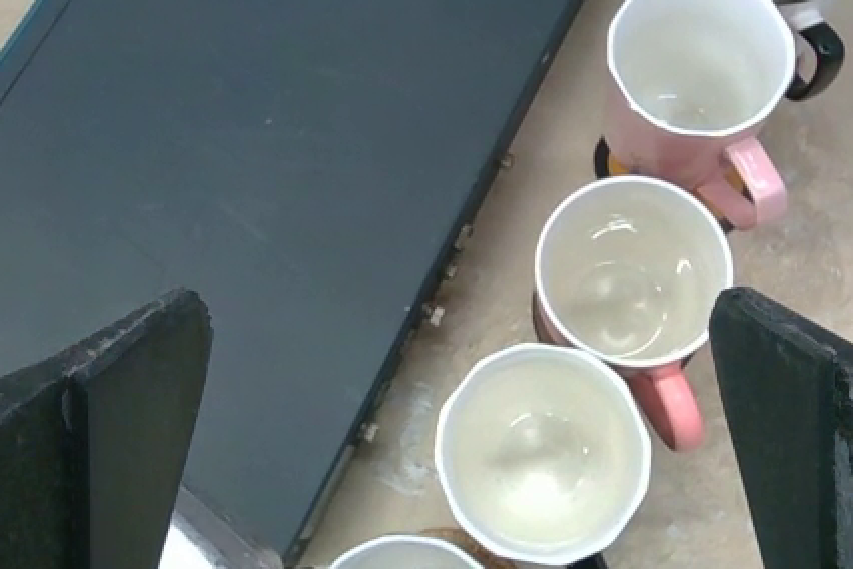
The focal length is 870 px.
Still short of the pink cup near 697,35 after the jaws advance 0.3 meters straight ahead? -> Nope.
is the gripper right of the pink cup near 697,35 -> Nope.
